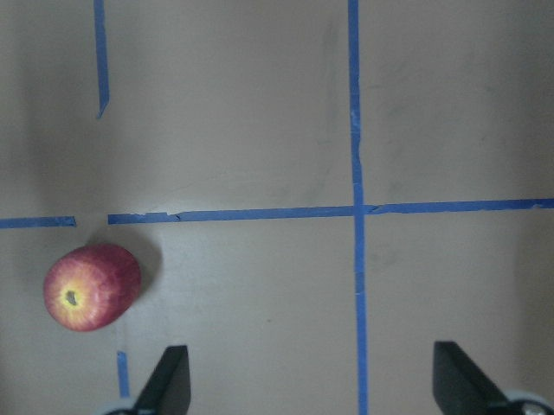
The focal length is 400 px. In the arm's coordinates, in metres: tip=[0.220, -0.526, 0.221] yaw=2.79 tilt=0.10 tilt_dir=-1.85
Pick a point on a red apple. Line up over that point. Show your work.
Red apple: pixel (93, 283)
Going straight down, the gripper lands at: (293, 261)
Error right in the image ≈ -0.173 m
Error up in the image ≈ -0.005 m
Image right, in the arm's axes = (cos(yaw), sin(yaw)) = (cos(2.79), sin(2.79)) = (-0.939, 0.344)
Image up, in the arm's axes = (-sin(yaw), cos(yaw)) = (-0.344, -0.939)
Move = error right · image right + error up · image up = -0.173 · (-0.939, 0.344) + (-0.005) · (-0.344, -0.939) = (0.164, -0.055) m
Goal = tip + move = (0.220, -0.526) + (0.164, -0.055) = (0.384, -0.581) m
Length of the move = √(0.164² + (-0.055)²) = 0.173 m
Already lined up (within 0.02 m)? 0.173 ≥ 0.02, so no
